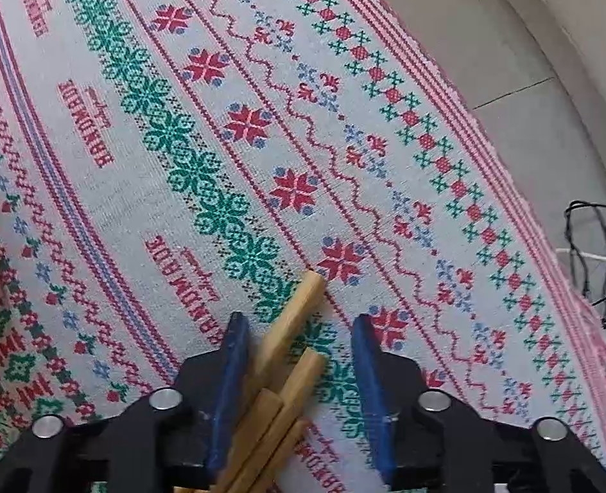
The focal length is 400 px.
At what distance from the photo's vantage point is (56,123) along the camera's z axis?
0.394 ft

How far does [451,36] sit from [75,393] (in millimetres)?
589

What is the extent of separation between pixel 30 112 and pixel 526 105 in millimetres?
603

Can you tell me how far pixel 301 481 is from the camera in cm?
12.4

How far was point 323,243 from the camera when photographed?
0.442 ft

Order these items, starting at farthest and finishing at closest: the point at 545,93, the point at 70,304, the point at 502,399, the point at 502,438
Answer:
the point at 545,93
the point at 502,399
the point at 70,304
the point at 502,438

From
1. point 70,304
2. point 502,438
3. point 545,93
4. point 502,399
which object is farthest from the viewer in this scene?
point 545,93

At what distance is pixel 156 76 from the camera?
129 mm

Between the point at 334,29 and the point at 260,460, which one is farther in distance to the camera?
the point at 334,29

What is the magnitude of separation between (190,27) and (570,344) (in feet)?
0.712

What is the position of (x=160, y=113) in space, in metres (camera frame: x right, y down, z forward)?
(-0.051, -0.047, 0.128)

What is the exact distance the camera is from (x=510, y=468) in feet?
0.215

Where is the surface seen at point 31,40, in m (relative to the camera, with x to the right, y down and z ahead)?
(-0.114, -0.085, 0.120)

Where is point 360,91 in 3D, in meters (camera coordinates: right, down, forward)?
(0.022, -0.060, 0.145)

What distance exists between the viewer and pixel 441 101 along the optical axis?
153mm

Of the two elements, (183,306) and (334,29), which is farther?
(334,29)

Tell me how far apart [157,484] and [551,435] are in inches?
3.05

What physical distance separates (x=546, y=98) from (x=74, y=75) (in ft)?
2.090

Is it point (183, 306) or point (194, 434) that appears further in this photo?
point (183, 306)

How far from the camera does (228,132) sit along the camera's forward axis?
0.133m

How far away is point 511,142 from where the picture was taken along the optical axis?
482mm

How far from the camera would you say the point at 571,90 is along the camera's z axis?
1.665 ft

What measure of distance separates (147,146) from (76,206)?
0.033 metres
